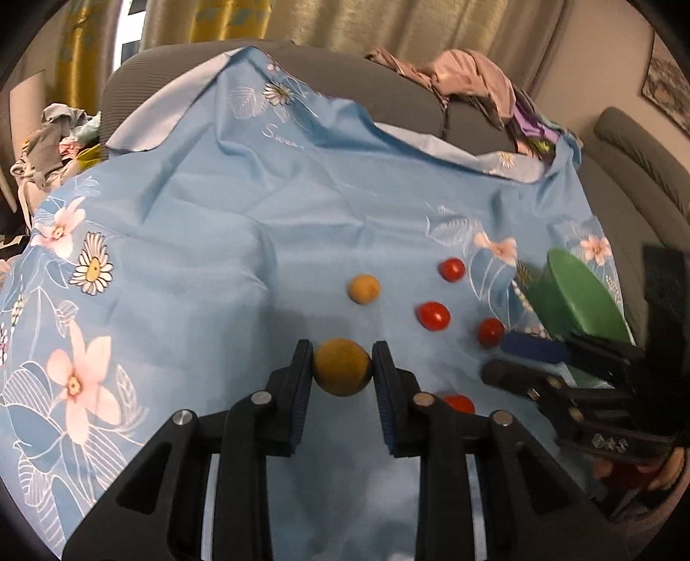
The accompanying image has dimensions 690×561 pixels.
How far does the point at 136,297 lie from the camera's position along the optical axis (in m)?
0.163

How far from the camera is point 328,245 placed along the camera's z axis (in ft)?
0.840

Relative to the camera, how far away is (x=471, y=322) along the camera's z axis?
0.254 metres

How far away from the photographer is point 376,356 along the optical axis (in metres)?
0.108

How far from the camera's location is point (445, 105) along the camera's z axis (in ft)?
1.654

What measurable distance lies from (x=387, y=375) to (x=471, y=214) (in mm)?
401

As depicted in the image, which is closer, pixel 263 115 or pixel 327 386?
pixel 327 386

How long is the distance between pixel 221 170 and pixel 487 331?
1.220 ft

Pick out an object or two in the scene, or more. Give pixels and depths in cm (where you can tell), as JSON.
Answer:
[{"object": "blue cloth", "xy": [215, 259], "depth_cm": 18.3}, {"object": "grey sofa", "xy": [181, 65]}, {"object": "round yellow-brown fruit", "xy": [341, 368], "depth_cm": 10.4}]

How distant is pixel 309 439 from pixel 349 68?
0.595 metres

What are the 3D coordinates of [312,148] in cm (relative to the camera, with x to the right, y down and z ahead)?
(-6.0, -24.2, 43.5)

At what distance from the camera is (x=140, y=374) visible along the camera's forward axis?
0.132 m

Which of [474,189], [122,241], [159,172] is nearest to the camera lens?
[122,241]

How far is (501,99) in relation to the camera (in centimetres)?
46.4

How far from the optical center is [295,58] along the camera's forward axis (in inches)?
14.08

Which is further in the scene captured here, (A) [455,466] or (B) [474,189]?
(B) [474,189]

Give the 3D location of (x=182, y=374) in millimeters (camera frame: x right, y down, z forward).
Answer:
(-110, 62, 145)

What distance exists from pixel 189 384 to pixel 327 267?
0.159 m
